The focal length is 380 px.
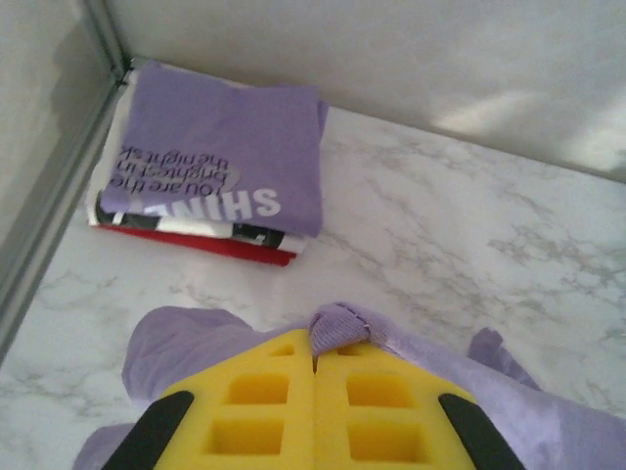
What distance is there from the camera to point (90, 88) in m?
0.558

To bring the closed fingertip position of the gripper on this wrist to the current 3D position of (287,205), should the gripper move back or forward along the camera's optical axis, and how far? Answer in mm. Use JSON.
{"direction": "forward", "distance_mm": 335}

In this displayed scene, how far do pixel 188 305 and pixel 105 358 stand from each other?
103mm

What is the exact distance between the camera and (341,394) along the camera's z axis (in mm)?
65

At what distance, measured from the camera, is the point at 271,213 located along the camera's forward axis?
0.422 m

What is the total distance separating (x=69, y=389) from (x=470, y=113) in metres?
0.624

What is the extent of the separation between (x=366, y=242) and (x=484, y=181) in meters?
0.223

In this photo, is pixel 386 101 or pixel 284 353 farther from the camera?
pixel 386 101

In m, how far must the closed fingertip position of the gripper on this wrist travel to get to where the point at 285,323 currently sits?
0.377

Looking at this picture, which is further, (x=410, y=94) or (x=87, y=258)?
(x=410, y=94)

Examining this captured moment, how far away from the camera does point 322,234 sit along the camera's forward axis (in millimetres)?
512

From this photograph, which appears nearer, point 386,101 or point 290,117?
point 290,117

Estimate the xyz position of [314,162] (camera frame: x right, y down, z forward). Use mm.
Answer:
(3, -85, 459)

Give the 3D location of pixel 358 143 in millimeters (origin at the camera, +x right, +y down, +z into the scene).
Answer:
(70, -135, 576)

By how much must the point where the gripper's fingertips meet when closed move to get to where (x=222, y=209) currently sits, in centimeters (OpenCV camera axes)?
(-9.6, -5.6, 31.5)

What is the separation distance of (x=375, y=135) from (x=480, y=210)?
19.3 centimetres

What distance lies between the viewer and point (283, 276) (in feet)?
1.584

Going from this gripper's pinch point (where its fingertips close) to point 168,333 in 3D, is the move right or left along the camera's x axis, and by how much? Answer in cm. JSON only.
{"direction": "left", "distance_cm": 7.3}

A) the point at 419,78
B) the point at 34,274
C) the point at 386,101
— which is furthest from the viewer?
the point at 386,101

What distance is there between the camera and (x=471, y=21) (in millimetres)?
437

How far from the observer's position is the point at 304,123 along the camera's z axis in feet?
1.540

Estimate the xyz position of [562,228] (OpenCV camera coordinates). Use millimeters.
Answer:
(382, -7, 576)

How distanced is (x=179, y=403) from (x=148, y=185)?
0.387 m

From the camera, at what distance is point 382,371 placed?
0.072 meters

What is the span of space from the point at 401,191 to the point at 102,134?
0.436 metres

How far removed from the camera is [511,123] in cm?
57.0

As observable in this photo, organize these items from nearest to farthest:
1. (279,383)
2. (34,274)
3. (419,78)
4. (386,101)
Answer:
(279,383)
(34,274)
(419,78)
(386,101)
